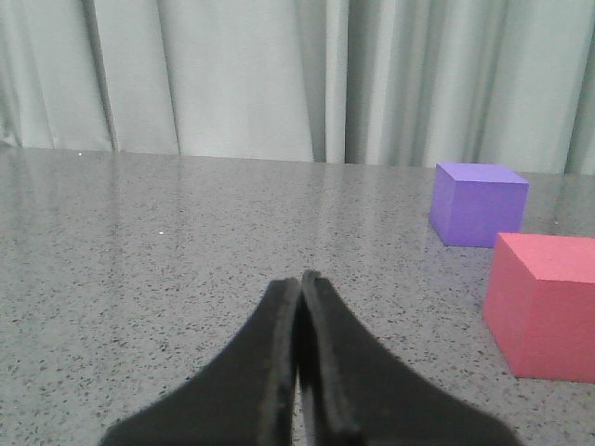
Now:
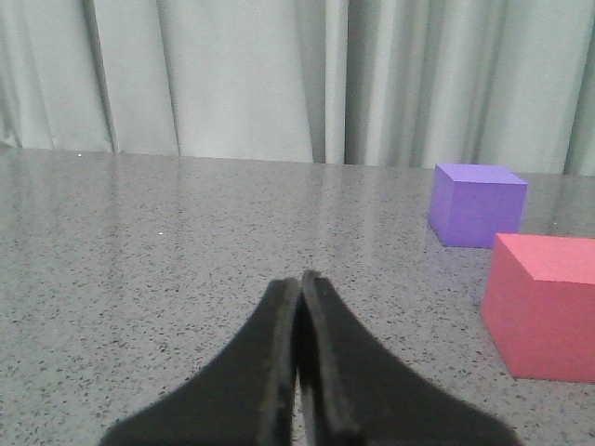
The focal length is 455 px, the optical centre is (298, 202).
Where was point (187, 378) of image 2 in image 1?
[187, 378]
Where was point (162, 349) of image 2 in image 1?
[162, 349]
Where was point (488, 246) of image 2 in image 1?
[489, 245]
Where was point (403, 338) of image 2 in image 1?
[404, 338]
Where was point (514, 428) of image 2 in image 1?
[516, 428]
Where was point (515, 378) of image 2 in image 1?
[517, 378]
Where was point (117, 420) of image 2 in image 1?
[117, 420]
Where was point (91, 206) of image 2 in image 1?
[91, 205]
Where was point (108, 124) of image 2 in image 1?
[108, 123]
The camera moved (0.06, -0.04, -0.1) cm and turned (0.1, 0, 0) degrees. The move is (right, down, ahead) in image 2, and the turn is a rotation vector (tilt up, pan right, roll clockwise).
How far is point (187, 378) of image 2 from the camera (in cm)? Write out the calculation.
Match in image 1: (187, 378)
Lens distortion: small
With the camera's turn undone = (187, 378) rotated by (-0.1, 0, 0) degrees = (187, 379)
Parallax in y = 379 - 378 = 1 px, too small to triangulate
Depth by eye ≈ 23.4 cm
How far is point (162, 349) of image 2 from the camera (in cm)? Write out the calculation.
Match in image 1: (162, 349)
Lens distortion: small
With the camera's turn undone = (162, 349) rotated by (-0.1, 0, 0) degrees = (162, 350)
Parallax in y = 350 - 349 = 1 px, too small to triangulate
Depth by eye ≈ 25.4 cm
